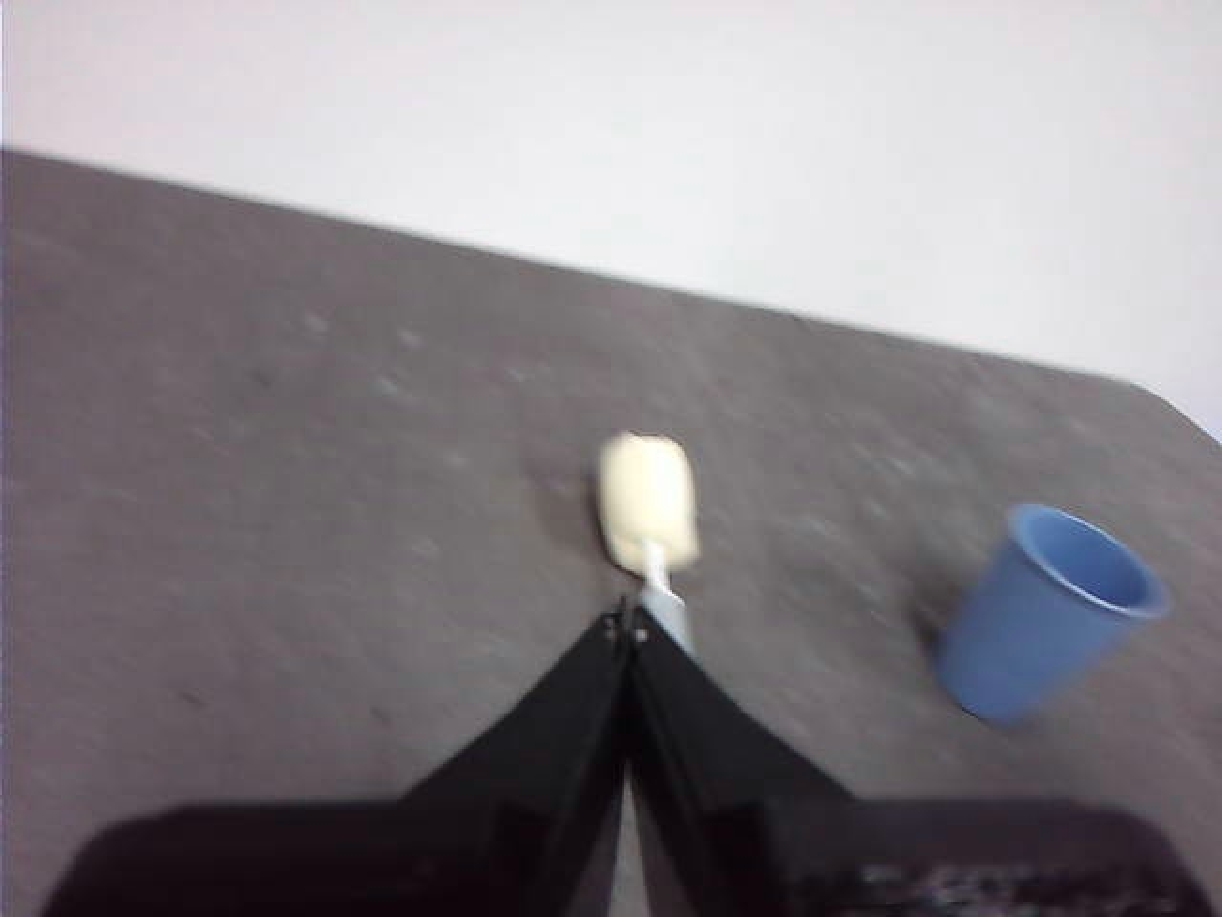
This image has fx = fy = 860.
Give an estimate of the overall length of the cup.
Answer:
124 mm
What's the actual width across the cup?
Answer:
72 mm
